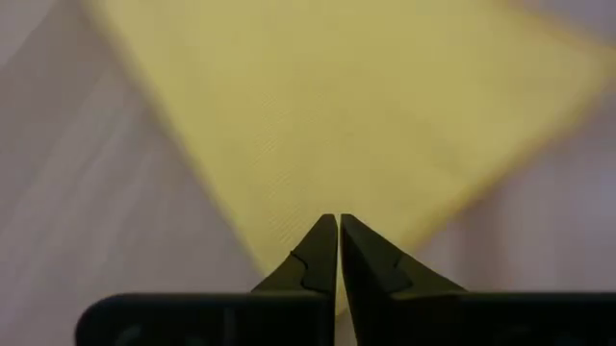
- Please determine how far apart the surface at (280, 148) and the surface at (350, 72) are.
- 55 millimeters
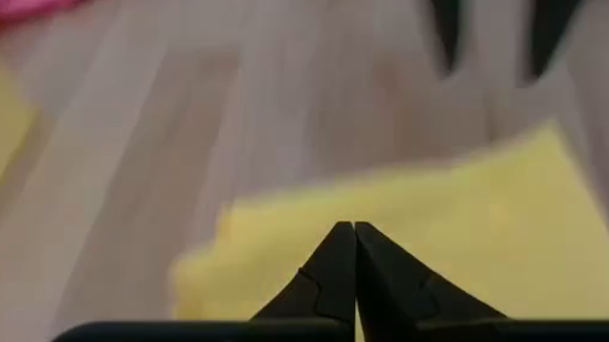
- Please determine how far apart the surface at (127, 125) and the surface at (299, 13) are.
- 123 millimeters
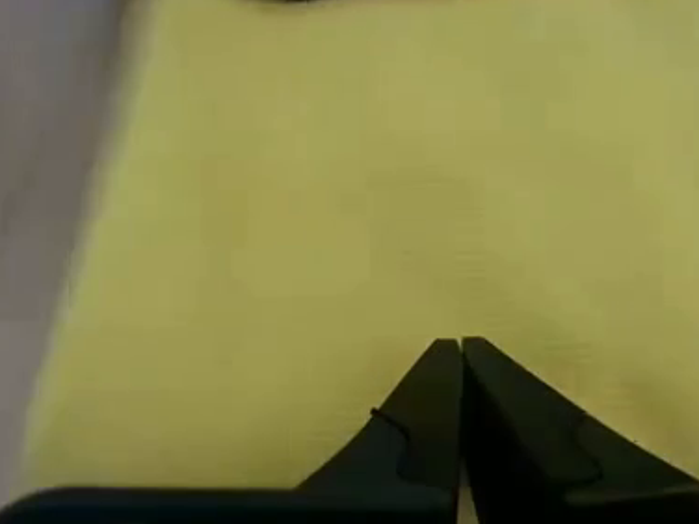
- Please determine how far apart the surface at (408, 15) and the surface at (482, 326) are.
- 98 millimeters
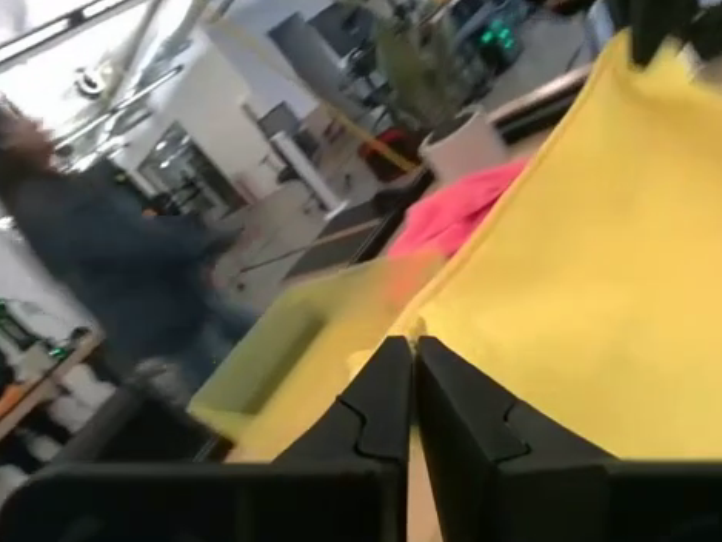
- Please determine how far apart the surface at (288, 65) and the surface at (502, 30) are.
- 2096 millimeters
